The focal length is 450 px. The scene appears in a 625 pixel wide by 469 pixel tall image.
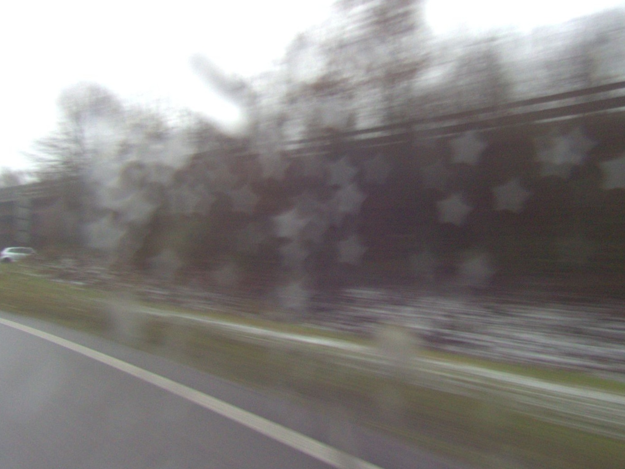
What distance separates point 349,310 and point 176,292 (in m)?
6.87

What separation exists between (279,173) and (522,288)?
7600 millimetres

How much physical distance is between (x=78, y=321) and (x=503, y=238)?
9.05 m

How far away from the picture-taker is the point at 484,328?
8287 millimetres

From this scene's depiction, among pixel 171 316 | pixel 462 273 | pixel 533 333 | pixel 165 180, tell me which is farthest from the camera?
pixel 165 180

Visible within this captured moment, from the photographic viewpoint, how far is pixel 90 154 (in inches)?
916

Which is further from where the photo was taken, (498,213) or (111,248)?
(111,248)

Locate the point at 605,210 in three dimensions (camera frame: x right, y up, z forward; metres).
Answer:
(6.46, 0.52, 9.93)

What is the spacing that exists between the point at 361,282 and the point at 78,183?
59.7ft

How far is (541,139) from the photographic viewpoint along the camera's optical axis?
30.1 feet

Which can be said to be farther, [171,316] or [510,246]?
[171,316]

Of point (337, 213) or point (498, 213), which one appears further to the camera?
point (337, 213)

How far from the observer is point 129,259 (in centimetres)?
1911

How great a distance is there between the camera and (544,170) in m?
9.03

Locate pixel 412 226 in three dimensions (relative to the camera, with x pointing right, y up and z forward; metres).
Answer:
(2.69, 0.21, 12.18)

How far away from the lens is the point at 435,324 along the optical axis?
891 centimetres

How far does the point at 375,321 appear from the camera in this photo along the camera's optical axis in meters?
9.62

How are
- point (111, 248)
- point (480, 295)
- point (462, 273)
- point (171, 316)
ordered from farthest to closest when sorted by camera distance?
1. point (111, 248)
2. point (171, 316)
3. point (462, 273)
4. point (480, 295)

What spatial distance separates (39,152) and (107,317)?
1478 centimetres

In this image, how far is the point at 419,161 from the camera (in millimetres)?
11180

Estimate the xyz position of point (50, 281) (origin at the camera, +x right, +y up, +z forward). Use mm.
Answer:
(-11288, -1976, 19749)

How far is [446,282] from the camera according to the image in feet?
32.8

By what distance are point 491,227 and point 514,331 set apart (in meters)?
3.34
